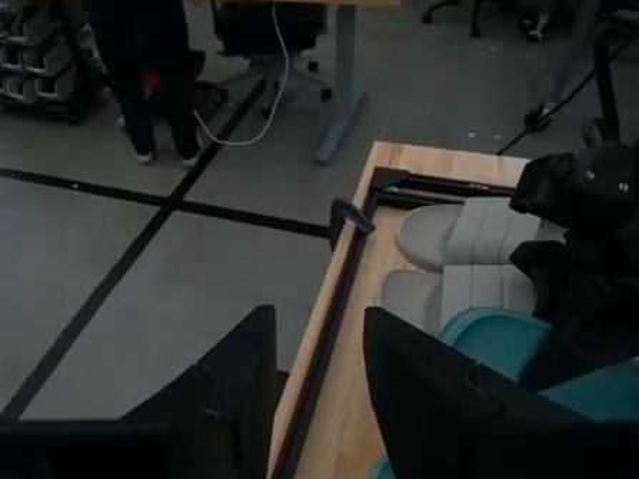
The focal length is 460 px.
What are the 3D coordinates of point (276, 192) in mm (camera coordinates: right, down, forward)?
(-204, -219, 2157)

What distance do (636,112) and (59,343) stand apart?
2.717 m

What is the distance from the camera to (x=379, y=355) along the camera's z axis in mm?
92

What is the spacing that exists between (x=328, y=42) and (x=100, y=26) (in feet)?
5.593

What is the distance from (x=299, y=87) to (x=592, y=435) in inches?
117.29

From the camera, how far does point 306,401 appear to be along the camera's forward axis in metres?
0.538

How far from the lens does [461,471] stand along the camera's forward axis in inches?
2.45

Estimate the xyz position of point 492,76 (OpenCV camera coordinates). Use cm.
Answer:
(103.8, -98.5, 291.7)

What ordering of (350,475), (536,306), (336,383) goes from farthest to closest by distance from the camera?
(336,383) → (350,475) → (536,306)

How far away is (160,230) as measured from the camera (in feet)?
6.493

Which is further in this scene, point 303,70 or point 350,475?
point 303,70

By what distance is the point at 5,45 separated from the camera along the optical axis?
2.386 meters

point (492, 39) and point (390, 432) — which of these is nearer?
point (390, 432)

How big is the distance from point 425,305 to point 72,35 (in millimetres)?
2847

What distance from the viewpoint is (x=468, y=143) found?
2.413 metres

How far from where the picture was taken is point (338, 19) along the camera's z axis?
7.207 ft

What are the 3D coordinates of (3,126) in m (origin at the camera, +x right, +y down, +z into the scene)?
(-1.903, -0.683, 2.622)

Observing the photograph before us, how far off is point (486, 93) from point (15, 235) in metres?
2.592

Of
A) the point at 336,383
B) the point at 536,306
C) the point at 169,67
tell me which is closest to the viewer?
the point at 536,306

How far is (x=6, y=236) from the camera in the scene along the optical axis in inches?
77.14

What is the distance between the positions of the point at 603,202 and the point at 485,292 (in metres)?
0.140

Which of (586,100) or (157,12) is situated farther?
(586,100)

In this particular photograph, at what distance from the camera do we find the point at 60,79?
2506 mm
